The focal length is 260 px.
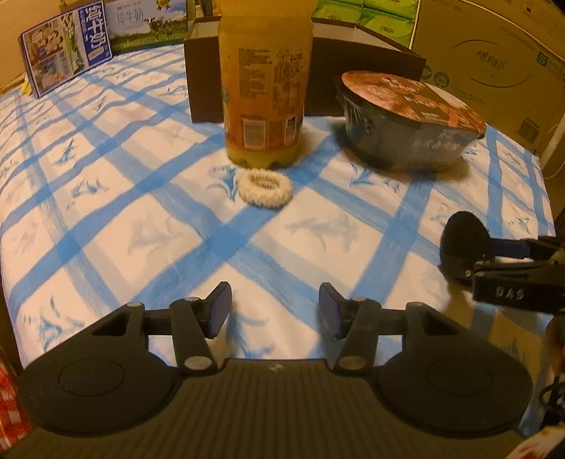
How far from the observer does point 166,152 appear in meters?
0.285

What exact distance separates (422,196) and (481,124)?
13.8cm

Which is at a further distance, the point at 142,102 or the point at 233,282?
the point at 142,102

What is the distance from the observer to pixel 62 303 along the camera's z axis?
160 mm

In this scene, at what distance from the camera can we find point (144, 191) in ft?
0.801

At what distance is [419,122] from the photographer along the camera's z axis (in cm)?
21.0

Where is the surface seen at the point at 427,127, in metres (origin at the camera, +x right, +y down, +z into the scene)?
(0.151, -0.095, 0.216)

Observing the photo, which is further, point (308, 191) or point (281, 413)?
point (308, 191)

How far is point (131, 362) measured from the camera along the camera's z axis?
0.054 metres

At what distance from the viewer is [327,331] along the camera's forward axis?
174mm

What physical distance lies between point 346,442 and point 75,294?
0.739 feet

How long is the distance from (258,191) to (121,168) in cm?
16.9

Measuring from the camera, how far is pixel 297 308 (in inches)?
7.23

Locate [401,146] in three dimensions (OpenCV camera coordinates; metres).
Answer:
(0.133, -0.082, 0.247)

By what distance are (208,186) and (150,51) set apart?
67.0 centimetres

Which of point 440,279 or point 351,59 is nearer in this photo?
point 440,279

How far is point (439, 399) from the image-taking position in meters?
0.040

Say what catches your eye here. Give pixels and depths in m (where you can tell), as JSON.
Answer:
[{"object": "dark instant meal bowl", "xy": [406, 120], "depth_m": 0.211}, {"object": "milk carton box", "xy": [64, 53]}, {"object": "orange juice bottle", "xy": [265, 85], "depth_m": 0.202}, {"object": "white fluffy hair tie", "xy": [265, 188]}, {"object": "dark open box", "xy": [205, 71], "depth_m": 0.269}]
